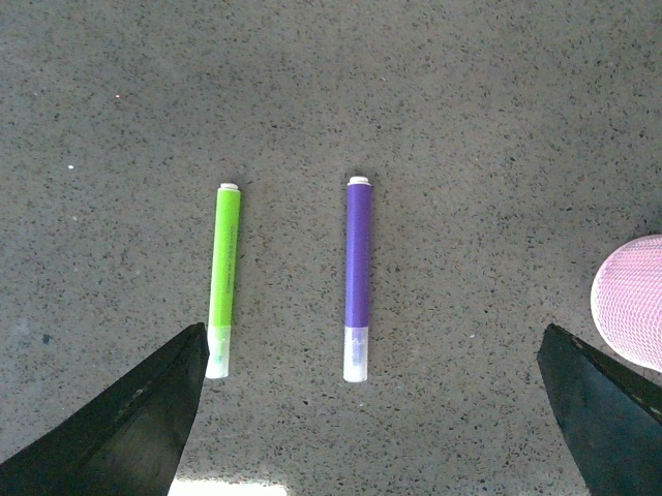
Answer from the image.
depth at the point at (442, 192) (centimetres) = 27.3
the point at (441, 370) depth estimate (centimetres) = 26.6
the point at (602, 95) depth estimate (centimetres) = 26.3
